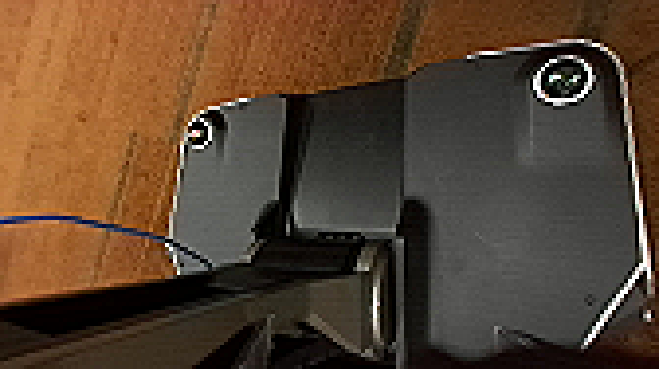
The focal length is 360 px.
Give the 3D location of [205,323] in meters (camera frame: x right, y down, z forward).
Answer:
(-0.073, 0.083, 0.211)

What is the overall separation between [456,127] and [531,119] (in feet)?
0.256

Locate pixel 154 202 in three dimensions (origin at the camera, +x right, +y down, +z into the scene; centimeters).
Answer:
(-51.3, 5.3, 104.7)

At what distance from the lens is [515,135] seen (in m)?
0.398

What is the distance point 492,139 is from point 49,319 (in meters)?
0.423

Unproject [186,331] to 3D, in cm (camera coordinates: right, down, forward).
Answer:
(-8.0, 8.3, 19.9)

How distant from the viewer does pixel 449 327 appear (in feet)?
1.281

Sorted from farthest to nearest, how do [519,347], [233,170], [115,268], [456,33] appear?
1. [115,268]
2. [456,33]
3. [233,170]
4. [519,347]

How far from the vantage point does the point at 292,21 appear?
88.5 cm

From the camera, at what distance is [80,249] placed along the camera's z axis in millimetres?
1149

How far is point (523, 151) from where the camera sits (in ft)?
1.287

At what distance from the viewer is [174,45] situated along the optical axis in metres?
1.078

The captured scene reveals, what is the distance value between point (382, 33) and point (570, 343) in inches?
26.01

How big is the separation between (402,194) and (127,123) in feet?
3.401

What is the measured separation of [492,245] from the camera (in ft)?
1.284

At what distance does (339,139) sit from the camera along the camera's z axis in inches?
20.87

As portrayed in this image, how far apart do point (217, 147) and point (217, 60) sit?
1.623 feet

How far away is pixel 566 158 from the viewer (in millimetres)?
373

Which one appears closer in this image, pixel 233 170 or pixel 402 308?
pixel 402 308

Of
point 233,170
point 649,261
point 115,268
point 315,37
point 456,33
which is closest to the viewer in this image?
point 649,261

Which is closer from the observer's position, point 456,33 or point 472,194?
point 472,194

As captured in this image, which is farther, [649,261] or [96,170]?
[96,170]

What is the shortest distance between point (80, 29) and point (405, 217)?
59.37 inches
